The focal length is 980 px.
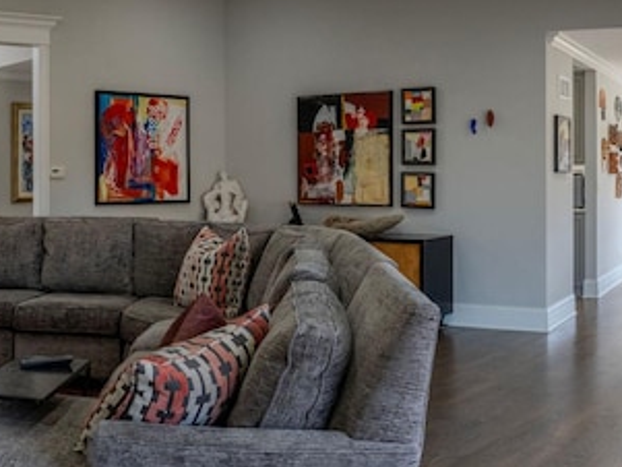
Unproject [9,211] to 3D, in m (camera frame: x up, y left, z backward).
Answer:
(0.21, 2.96, -9.41)

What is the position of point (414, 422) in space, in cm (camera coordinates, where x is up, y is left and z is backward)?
(-41, -22, -216)

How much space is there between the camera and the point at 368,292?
2576 millimetres

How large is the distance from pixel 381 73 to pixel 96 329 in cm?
360

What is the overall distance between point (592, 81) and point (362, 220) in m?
3.33

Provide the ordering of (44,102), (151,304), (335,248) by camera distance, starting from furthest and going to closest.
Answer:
(44,102), (151,304), (335,248)

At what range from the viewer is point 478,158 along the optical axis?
7490 millimetres

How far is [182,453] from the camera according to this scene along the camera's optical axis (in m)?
2.12

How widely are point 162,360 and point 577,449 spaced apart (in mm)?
2558

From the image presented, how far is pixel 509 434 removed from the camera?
4476 millimetres

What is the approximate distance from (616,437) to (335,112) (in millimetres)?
4044

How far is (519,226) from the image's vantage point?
24.3 ft

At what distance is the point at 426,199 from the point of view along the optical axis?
7642 millimetres

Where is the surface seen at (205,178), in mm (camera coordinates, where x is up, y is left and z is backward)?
(460, 888, -8185)

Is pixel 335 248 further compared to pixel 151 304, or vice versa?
pixel 151 304

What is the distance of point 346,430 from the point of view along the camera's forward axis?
2217 millimetres

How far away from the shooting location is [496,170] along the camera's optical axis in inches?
293

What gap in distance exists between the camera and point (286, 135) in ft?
26.7

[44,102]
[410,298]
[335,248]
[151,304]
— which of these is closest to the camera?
[410,298]

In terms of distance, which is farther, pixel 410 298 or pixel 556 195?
pixel 556 195

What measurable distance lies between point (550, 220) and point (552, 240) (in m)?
0.16

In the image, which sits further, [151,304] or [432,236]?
[432,236]

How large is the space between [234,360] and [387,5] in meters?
5.74
